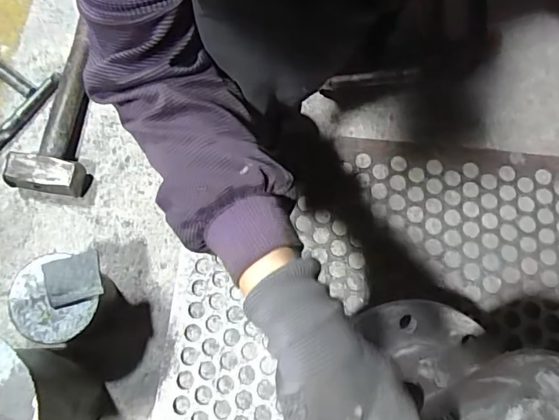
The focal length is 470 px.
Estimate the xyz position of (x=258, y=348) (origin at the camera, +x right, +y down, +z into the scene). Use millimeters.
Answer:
(-25, 163, 559)

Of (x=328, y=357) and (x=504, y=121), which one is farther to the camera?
(x=504, y=121)

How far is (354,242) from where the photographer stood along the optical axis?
59.4 cm

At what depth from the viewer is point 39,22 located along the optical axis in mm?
647

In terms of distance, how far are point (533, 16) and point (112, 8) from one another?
0.629 meters

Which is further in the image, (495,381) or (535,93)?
(535,93)

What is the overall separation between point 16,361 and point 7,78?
426 mm

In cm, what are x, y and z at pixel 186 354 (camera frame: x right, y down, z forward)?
(-10.9, 16.9, 55.0)

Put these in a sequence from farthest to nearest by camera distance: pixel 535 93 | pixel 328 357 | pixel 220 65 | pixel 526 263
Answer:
1. pixel 535 93
2. pixel 526 263
3. pixel 220 65
4. pixel 328 357

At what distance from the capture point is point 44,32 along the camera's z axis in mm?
644

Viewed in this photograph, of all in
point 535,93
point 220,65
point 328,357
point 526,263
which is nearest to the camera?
point 328,357

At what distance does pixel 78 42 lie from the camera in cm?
61.8

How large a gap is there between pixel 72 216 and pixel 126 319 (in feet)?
0.487

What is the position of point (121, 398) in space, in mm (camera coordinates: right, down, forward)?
(-182, 216, 536)

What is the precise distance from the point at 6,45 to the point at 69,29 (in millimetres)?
86

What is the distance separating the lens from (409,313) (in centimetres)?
47.3

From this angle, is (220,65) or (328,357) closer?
(328,357)

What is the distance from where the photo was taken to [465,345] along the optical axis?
1.607ft

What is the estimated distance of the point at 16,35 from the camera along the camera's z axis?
0.638 m

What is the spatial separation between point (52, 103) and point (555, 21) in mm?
701

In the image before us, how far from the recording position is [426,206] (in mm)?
606

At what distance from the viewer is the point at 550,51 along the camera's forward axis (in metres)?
0.669

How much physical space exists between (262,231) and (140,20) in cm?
14.7
